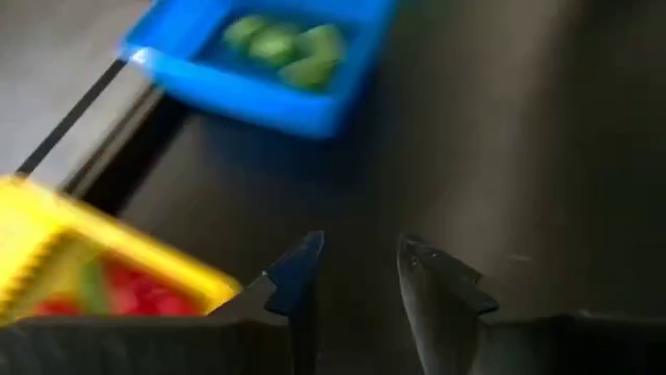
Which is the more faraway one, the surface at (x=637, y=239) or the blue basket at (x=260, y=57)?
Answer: The blue basket at (x=260, y=57) is the more distant one.
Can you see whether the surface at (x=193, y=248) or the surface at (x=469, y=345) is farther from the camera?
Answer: The surface at (x=193, y=248), it's more distant.
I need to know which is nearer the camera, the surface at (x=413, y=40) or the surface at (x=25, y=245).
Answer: That's the surface at (x=25, y=245).
